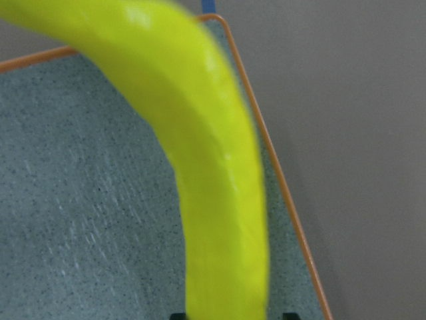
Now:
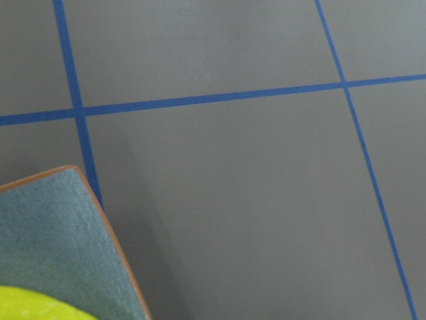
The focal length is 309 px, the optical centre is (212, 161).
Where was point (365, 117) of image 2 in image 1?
out of view
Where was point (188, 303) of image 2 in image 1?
[332, 257]
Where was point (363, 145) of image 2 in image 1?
out of view
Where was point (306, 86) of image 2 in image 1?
out of view
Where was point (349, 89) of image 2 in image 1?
out of view
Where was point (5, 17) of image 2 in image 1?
out of view
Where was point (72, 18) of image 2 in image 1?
out of view
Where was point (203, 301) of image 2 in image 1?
[351, 257]
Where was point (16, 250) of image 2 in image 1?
[124, 144]
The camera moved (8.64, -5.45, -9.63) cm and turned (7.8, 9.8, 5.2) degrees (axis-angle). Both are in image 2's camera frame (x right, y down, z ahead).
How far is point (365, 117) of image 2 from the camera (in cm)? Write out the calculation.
Match in image 1: out of view, so can't triangulate
Depth ≈ 51.0 cm
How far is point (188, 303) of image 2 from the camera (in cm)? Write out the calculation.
Match in image 1: (332, 257)
Lens distortion: small
With the camera's turn undone = (332, 257) rotated by (-7.8, -9.8, -5.2) degrees = (289, 290)
Parallax in x = 289 − 188 = 101 px
Pixels from centre = 289 − 212 = 77 px
Depth = (focal length × move right − pixels from centre × move ahead) ÷ parallax = (309 × 8.64 − 77 × (-9.63)) ÷ 101 = (2669.76 − (-741.51)) ÷ 101 = 3411.27 ÷ 101 = 33.8 cm
